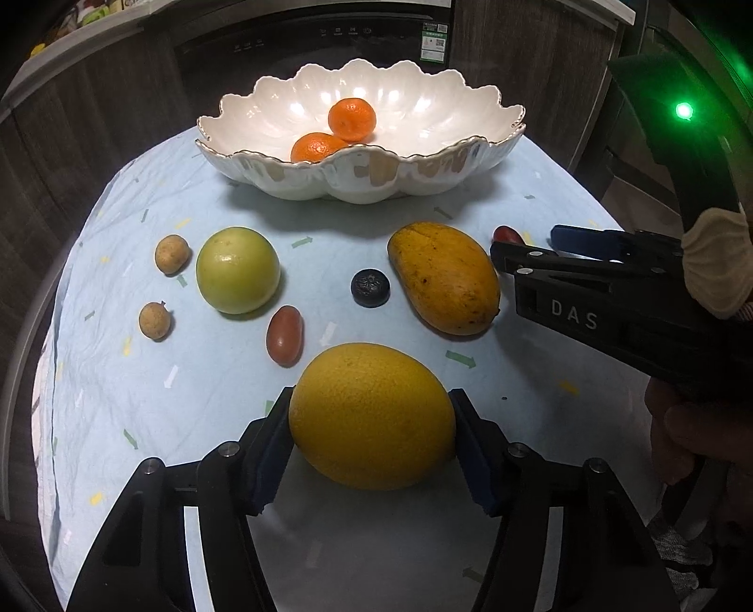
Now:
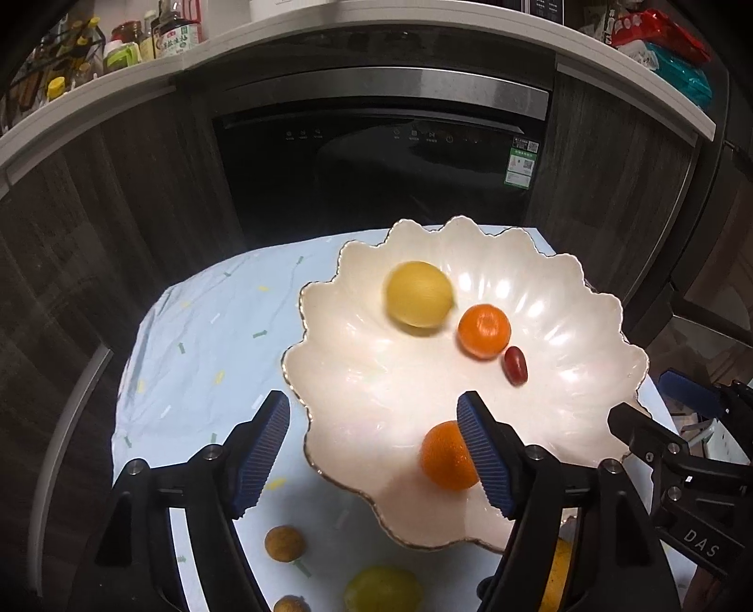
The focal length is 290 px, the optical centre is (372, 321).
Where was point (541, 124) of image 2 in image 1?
[448, 11]
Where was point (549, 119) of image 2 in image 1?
[455, 6]
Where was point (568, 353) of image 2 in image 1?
[456, 131]
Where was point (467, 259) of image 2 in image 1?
[363, 84]
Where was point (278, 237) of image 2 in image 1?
hidden
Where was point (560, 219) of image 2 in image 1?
hidden
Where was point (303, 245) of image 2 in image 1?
hidden
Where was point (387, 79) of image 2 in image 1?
out of view
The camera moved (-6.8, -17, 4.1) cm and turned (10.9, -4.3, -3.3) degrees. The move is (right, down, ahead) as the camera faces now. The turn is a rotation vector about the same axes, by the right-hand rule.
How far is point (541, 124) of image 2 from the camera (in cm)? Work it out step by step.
Same point in image 1: (448, 11)
Lens distortion: too large to triangulate
Depth by eye ≈ 29.7 cm
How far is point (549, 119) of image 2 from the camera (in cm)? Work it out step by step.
Same point in image 1: (455, 6)
Lens distortion: too large to triangulate
Depth by eye ≈ 28.6 cm
